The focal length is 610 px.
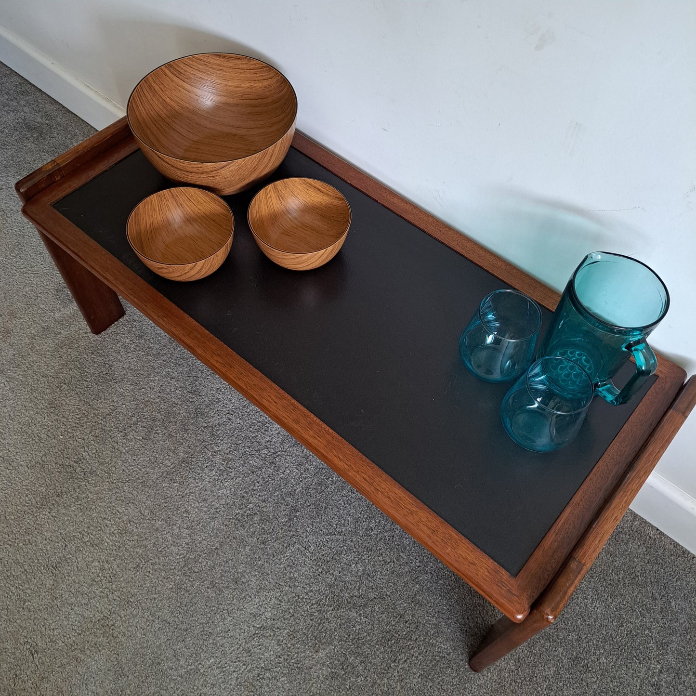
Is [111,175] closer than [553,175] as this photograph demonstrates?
No

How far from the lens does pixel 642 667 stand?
3.49ft

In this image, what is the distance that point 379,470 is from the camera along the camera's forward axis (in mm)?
782

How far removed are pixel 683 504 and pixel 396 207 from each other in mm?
743

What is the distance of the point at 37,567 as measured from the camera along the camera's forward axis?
110 cm

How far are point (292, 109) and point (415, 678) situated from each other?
973 millimetres

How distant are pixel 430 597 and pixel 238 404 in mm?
536

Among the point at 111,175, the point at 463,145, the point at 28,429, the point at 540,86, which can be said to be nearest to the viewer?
the point at 540,86

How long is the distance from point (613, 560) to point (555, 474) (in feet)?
1.65

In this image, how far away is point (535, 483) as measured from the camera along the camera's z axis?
2.56ft

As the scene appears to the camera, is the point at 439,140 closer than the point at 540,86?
No

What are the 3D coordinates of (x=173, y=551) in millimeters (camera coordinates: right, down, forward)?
(-322, 375, 1126)

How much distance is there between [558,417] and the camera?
0.79m

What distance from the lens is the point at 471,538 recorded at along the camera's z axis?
2.42 feet

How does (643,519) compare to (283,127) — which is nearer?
(283,127)

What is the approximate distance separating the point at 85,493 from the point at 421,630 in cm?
68

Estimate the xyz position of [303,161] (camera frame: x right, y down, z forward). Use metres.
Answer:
(-0.08, -0.33, 1.08)

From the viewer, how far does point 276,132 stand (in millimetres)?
1026

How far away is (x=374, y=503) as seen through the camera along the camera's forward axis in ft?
2.52

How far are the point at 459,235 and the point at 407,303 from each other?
0.16 meters

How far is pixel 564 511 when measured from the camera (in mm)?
762

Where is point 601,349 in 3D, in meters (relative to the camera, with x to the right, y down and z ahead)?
(0.33, 0.00, 0.80)

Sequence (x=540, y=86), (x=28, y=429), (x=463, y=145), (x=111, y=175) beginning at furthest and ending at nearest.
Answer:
(x=28, y=429) > (x=111, y=175) > (x=463, y=145) > (x=540, y=86)
